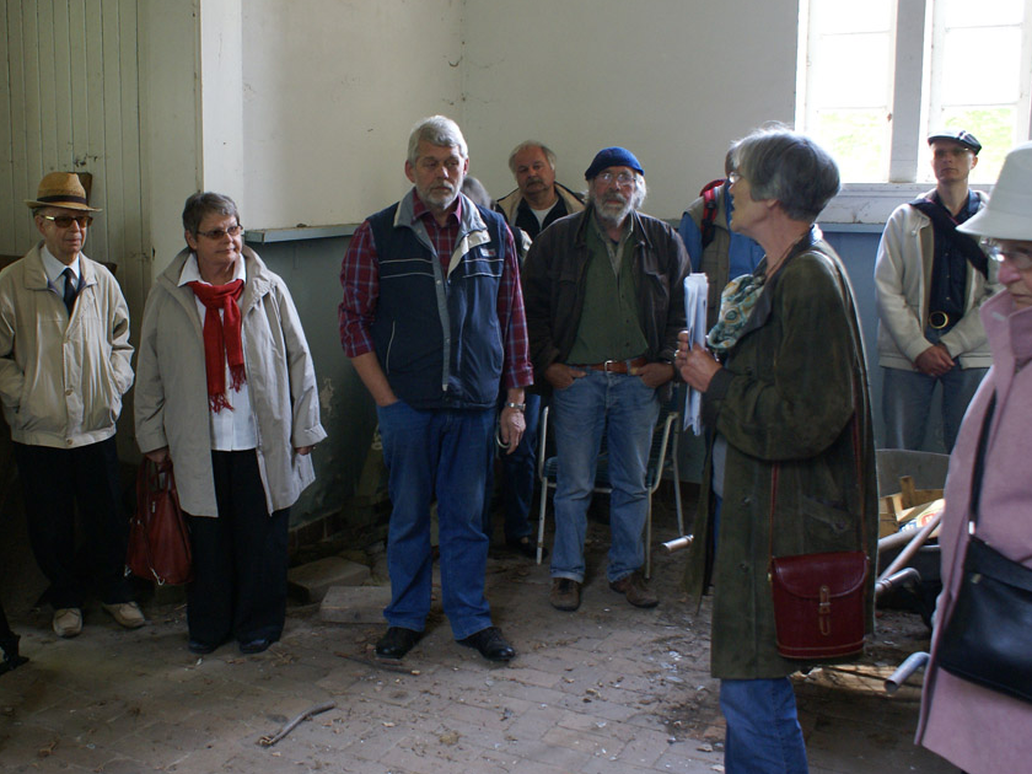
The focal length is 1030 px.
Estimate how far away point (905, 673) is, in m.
3.275
